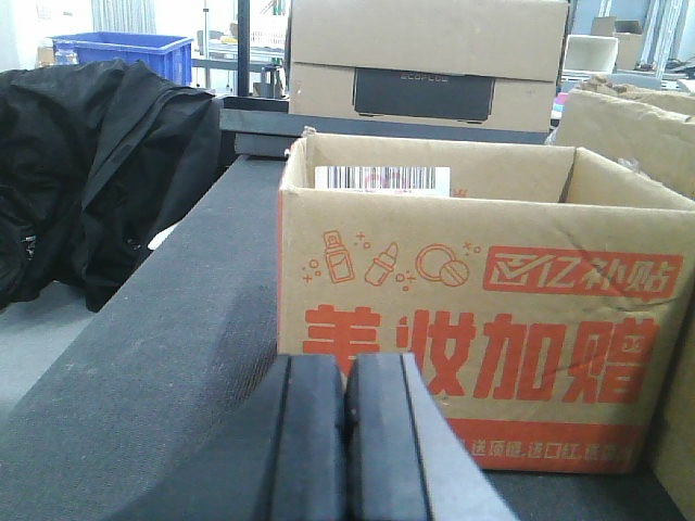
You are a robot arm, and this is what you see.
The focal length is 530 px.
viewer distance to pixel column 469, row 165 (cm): 40
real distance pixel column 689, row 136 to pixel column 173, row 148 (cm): 91
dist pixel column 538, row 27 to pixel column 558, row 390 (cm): 77
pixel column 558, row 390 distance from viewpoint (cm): 29
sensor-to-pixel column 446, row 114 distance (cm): 93
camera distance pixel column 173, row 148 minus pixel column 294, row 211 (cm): 81
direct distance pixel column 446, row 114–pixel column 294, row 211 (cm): 74
